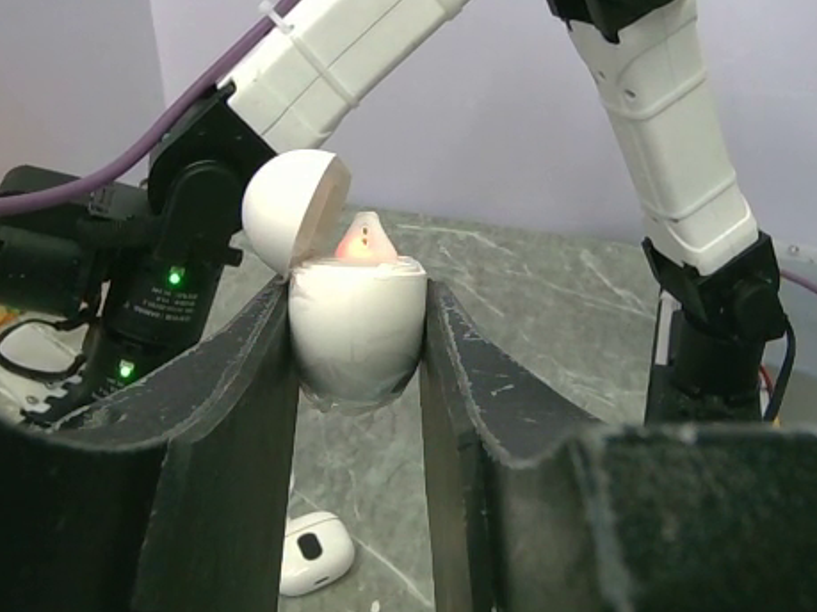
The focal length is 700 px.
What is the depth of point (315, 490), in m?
0.49
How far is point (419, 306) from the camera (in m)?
0.12
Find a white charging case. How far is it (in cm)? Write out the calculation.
Pixel: (317, 557)
Edge pixels: (316, 513), (316, 587)
Size in pixels = 587 − 513 = 74 px
Physical size ≈ 4.3 cm
Distance from the camera = focal length × physical size / size in pixels = 700 × 4.3 / 74 = 40.7 cm
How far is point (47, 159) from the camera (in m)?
0.88
